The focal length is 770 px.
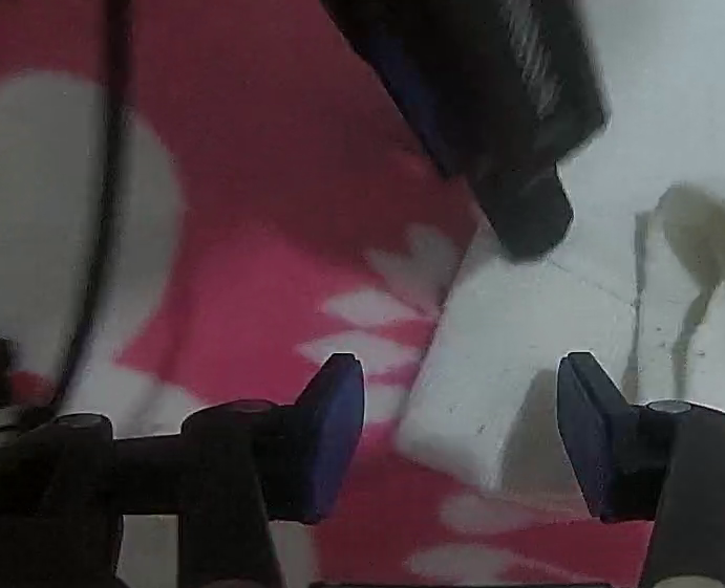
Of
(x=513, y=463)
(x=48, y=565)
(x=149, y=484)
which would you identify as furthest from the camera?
(x=513, y=463)

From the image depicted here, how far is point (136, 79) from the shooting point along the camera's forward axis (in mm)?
221

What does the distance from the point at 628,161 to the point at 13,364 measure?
17.7cm

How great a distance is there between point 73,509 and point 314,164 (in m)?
0.145

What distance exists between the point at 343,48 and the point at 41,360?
0.123m

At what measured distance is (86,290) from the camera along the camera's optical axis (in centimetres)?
20.5

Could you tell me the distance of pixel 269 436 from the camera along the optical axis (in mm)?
99

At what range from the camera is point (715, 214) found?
145mm

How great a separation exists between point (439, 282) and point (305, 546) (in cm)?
7.4

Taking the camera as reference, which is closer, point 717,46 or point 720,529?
point 720,529

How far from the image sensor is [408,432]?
0.597 ft

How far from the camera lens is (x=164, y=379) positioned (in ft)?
0.646

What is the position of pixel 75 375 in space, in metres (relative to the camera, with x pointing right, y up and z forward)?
(-0.077, -0.023, 0.199)

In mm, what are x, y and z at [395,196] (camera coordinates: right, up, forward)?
(9, 26, 206)

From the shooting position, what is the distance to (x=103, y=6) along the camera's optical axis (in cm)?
22.6

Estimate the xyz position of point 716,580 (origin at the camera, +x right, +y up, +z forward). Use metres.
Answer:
(0.031, -0.027, 0.062)

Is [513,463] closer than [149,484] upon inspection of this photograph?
No

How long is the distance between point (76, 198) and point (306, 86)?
74mm

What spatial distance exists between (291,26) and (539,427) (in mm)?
135

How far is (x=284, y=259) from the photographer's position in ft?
0.666

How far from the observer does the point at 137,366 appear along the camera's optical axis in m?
0.199

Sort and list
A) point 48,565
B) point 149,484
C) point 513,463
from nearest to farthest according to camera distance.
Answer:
1. point 48,565
2. point 149,484
3. point 513,463

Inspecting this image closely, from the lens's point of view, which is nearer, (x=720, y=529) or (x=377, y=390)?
(x=720, y=529)
